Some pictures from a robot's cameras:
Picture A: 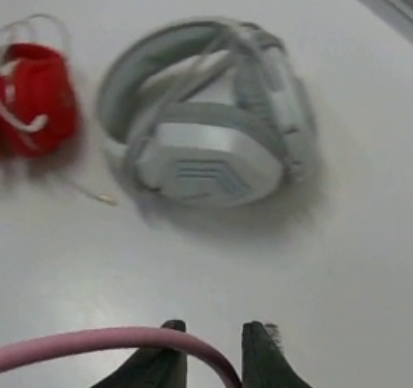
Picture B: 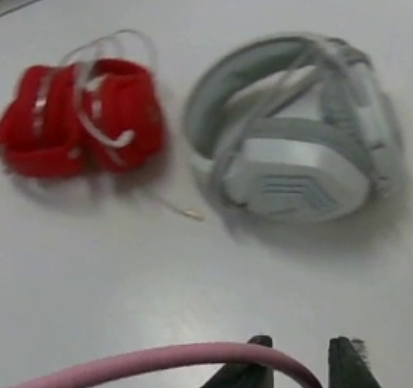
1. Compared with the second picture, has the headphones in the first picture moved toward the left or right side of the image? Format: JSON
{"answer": "left"}
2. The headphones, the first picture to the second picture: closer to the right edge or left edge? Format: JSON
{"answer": "right edge"}
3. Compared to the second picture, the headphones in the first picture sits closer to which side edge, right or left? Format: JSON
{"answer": "left"}
